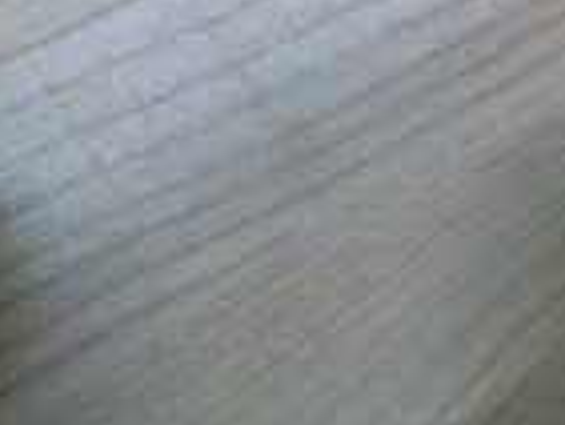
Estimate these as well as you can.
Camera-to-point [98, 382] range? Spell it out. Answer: ninety-five millimetres
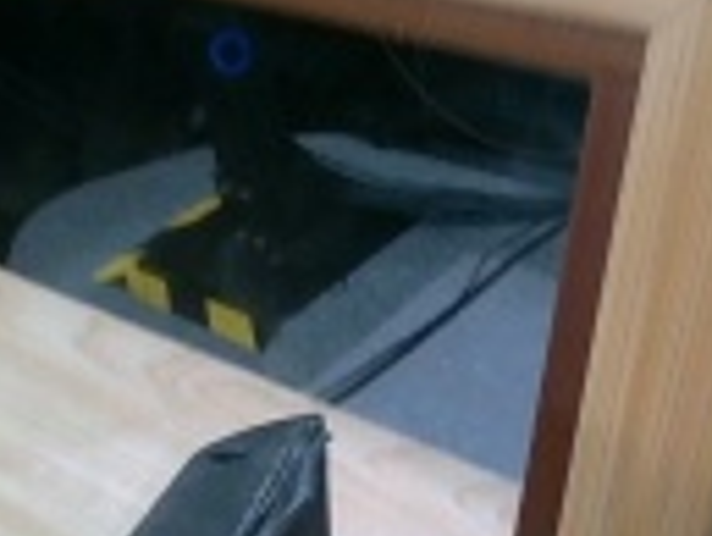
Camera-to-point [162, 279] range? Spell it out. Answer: one hundred eighty-six millimetres
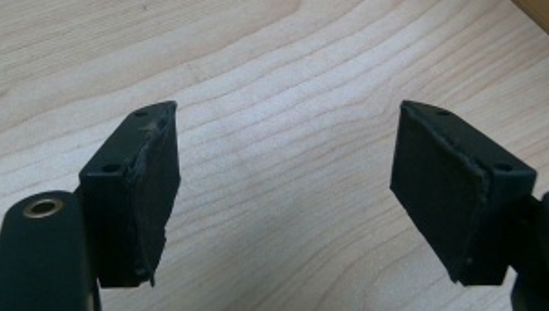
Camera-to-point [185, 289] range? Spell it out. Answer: one hundred twenty-four millimetres
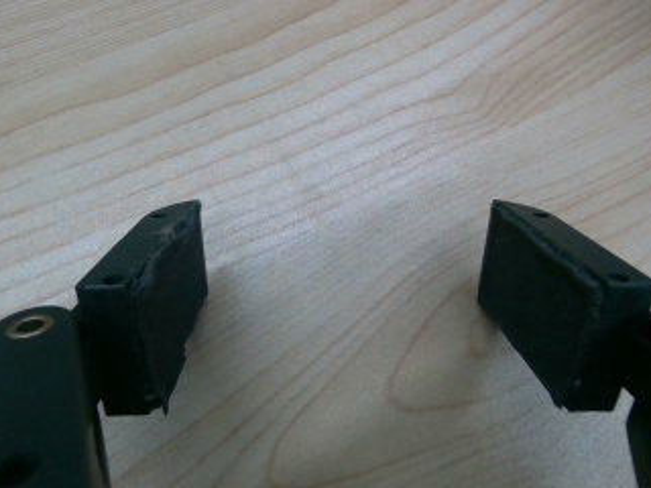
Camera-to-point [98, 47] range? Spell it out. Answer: one hundred thirty-seven millimetres
